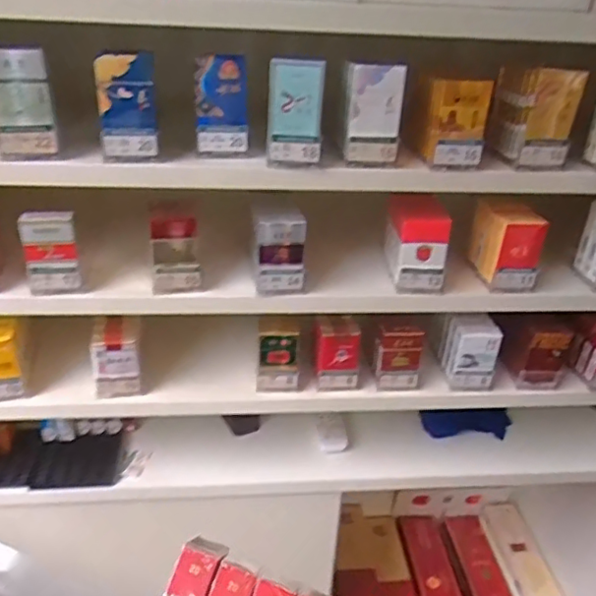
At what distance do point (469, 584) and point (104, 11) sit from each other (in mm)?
1396

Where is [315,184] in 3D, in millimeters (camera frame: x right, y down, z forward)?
(20, -135, 696)

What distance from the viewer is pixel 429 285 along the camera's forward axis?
29.63 inches

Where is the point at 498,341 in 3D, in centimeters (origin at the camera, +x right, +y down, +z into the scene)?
(27.8, 6.1, 81.3)

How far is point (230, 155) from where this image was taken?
26.87 inches

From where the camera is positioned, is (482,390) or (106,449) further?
(106,449)

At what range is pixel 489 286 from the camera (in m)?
0.782

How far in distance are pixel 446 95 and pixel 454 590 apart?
1158mm

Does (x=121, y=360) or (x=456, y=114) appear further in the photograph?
(x=121, y=360)

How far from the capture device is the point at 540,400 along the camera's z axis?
0.877 meters

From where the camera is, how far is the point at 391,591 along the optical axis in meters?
1.329

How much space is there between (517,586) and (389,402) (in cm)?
80.0

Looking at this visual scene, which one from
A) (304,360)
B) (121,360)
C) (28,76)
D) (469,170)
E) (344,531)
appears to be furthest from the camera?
(344,531)

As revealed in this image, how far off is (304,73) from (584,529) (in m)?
1.220

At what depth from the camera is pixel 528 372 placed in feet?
2.771

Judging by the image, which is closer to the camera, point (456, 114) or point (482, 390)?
point (456, 114)

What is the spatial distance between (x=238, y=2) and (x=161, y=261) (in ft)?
1.003

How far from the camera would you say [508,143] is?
0.705 m

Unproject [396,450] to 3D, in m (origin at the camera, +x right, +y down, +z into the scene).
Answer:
(0.165, 0.255, 0.975)

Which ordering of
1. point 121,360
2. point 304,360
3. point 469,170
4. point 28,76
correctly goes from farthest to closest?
point 304,360, point 121,360, point 469,170, point 28,76

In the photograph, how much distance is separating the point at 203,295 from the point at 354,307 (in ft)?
0.650

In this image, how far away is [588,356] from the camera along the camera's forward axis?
871 millimetres

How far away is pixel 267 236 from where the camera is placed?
2.354 ft
